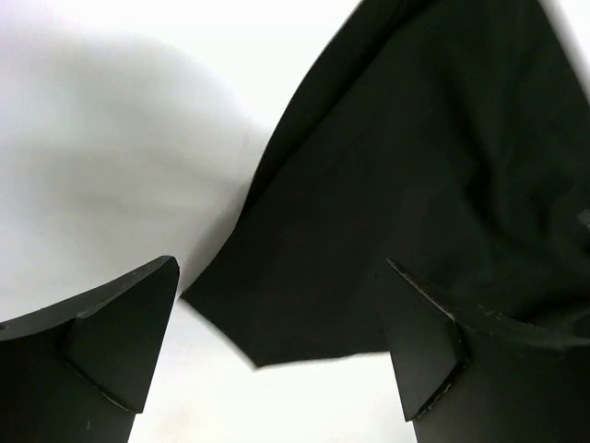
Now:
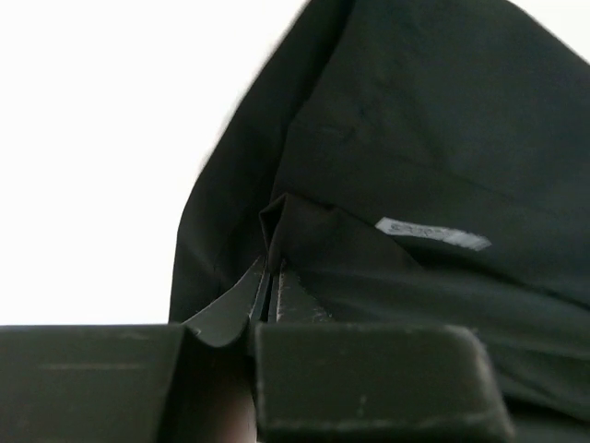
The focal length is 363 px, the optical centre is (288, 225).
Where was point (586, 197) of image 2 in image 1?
[458, 244]
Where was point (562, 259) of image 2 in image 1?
[448, 277]
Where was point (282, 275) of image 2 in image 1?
on the gripper
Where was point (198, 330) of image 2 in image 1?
on the gripper
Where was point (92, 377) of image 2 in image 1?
on the gripper
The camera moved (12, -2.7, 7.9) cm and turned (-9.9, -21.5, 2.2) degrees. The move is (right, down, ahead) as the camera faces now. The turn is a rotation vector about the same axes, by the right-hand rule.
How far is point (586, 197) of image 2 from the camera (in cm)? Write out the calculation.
Same point in image 1: (458, 244)
Lens distortion: small
Without the rotation = (458, 244) rotated by (9.9, 21.5, -2.2) degrees = (674, 164)
Disparity in x = 674 − 586 = 88 px
Pixels from centre = 674 − 288 = 386 px
Depth = (focal length × move right − pixels from centre × move ahead) ÷ disparity = (363 × 12 − 386 × 7.9) ÷ 88 = (4356 − 3049.4) ÷ 88 = 1306.6 ÷ 88 = 14.8 cm
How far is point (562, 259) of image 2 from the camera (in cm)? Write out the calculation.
Same point in image 1: (448, 277)
Lens distortion: small
Without the rotation = (448, 277) rotated by (9.9, 21.5, -2.2) degrees = (653, 208)
Disparity in x = 653 − 562 = 91 px
Pixels from centre = 653 − 288 = 365 px
Depth = (focal length × move right − pixels from centre × move ahead) ÷ disparity = (363 × 12 − 365 × 7.9) ÷ 91 = (4356 − 2883.5) ÷ 91 = 1472.5 ÷ 91 = 16.2 cm
